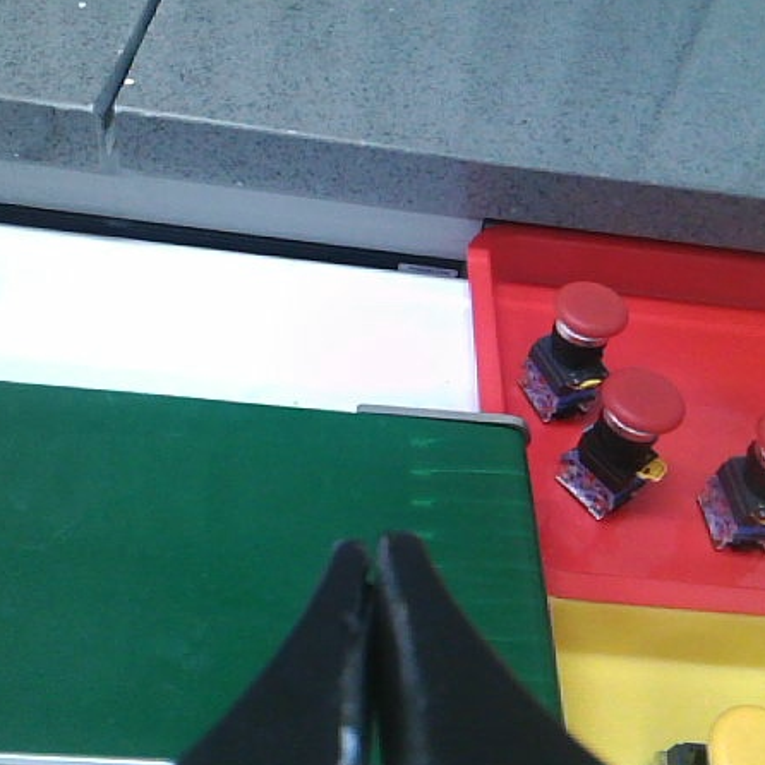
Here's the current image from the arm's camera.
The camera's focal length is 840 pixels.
How far are the tips of the gripper jaws from the yellow button at x=762, y=762, in mm? No need to be exact.
About 231 mm
